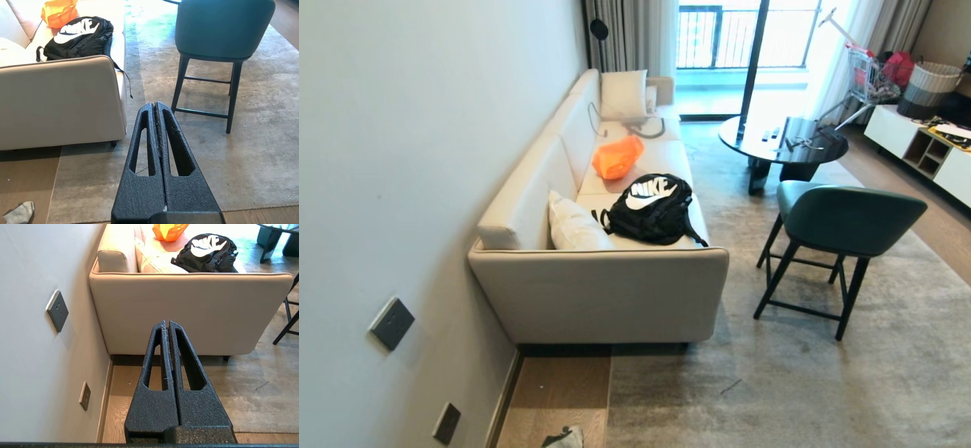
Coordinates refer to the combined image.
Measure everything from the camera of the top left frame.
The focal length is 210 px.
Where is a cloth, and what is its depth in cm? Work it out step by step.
Location: (19, 213)
Edge pixels: (5, 214), (34, 214)
Size in the image = 34 - 5 = 29 px
Physical size ≈ 13.8 cm
Depth = focal length × physical size / size in the image = 210 × 13.8 / 29 = 99.9 cm
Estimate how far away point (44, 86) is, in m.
0.870
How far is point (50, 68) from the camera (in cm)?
80.6
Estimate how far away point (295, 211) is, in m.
1.015
